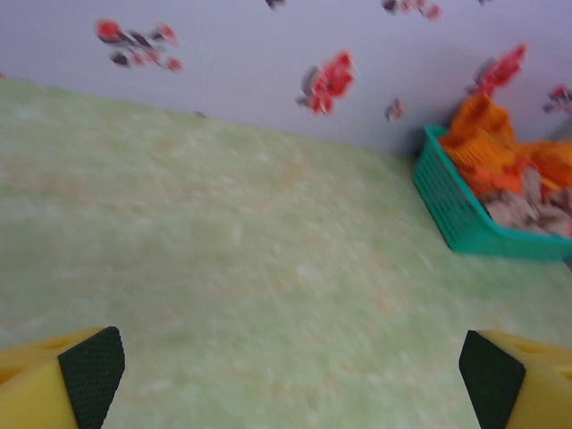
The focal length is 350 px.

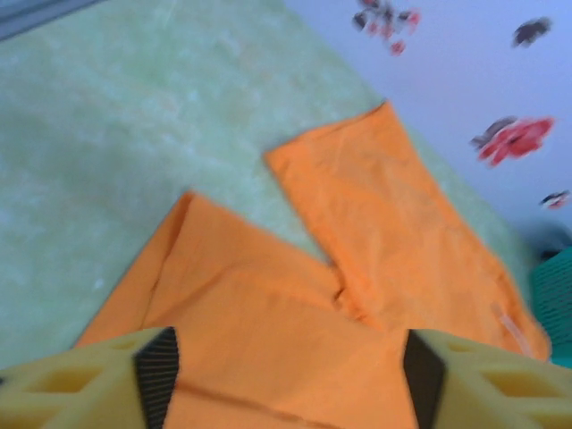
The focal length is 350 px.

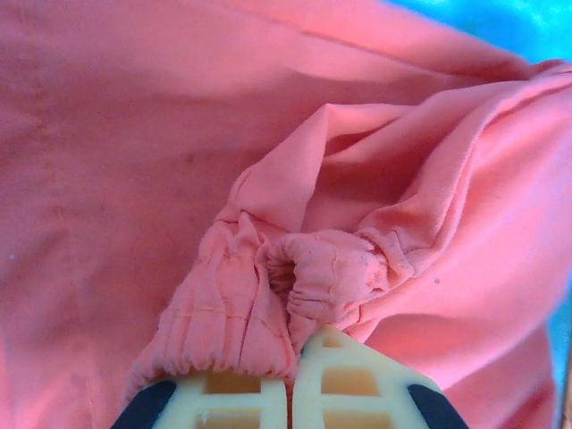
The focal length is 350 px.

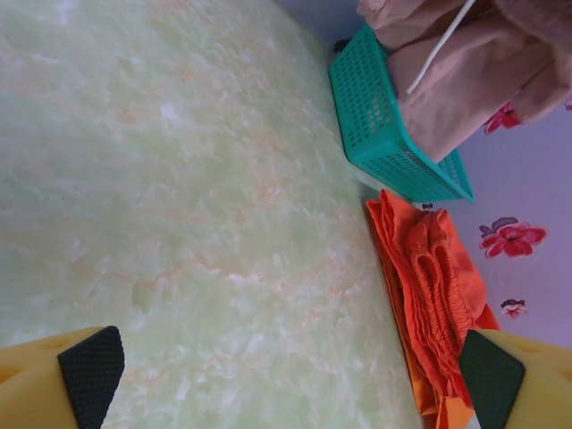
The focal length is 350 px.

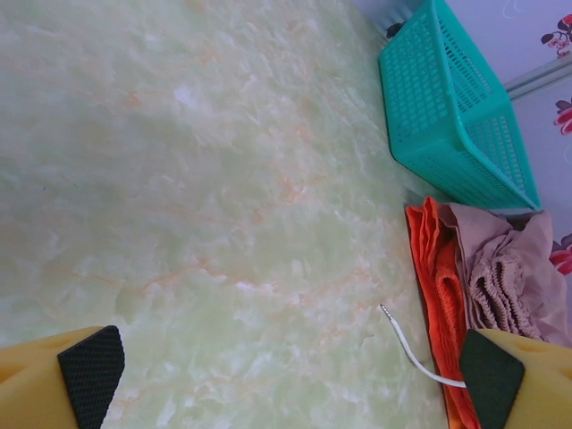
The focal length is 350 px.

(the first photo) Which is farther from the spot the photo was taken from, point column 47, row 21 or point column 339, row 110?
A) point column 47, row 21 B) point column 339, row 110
B
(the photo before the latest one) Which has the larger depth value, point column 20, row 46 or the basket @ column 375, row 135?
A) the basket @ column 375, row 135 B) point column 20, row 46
A
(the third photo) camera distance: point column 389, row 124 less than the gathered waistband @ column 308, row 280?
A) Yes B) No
B
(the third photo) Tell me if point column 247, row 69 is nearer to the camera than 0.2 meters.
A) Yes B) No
A
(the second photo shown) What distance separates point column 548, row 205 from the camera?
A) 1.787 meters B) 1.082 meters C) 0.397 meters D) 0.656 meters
D
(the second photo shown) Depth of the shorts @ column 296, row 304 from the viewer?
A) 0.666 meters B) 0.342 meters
B
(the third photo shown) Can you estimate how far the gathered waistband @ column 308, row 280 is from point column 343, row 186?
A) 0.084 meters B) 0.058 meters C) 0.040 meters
B
